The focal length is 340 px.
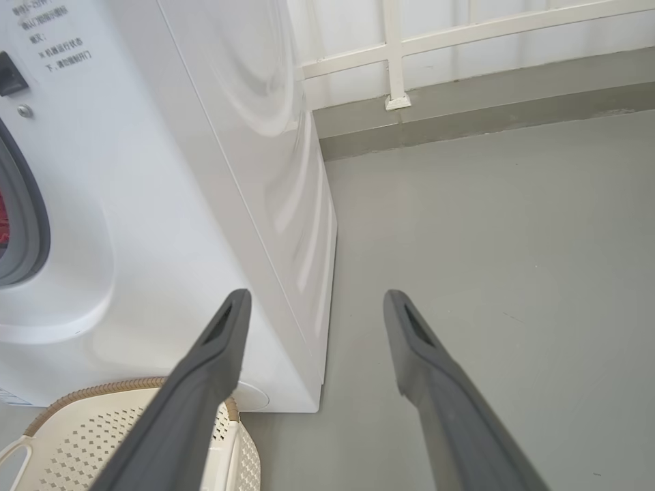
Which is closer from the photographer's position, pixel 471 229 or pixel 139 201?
pixel 139 201

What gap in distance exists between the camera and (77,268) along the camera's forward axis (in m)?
0.28

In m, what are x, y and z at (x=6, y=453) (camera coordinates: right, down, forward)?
(-0.352, 0.228, 0.322)

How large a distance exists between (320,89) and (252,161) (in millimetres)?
856

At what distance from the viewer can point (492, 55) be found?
99.7 centimetres

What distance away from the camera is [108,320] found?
301mm

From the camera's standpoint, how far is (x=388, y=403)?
16.82 inches

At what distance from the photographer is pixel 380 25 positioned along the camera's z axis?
35.85 inches

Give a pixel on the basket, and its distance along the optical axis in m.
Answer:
[74,443], 0.389 m

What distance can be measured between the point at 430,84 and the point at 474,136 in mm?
266

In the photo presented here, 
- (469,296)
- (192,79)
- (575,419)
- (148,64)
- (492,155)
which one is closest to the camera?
(148,64)

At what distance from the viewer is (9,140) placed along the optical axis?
0.21m

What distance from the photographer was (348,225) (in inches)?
29.12

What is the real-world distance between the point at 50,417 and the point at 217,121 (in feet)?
1.34

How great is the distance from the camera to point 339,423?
1.378ft

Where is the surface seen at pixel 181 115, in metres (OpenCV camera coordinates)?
(-0.083, -0.074, 0.193)

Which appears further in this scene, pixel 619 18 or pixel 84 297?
pixel 619 18

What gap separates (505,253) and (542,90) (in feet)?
1.75

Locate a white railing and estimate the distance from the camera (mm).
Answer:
(394, 54), 906 mm
